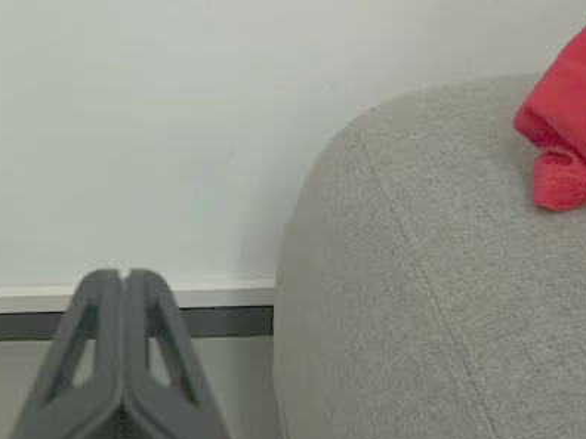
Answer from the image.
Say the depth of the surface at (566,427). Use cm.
26.8 cm
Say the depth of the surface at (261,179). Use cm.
67.4 cm
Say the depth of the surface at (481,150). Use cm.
40.6 cm
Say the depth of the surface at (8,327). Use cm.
72.2 cm
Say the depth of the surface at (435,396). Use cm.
30.3 cm
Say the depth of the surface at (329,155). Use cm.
48.6 cm
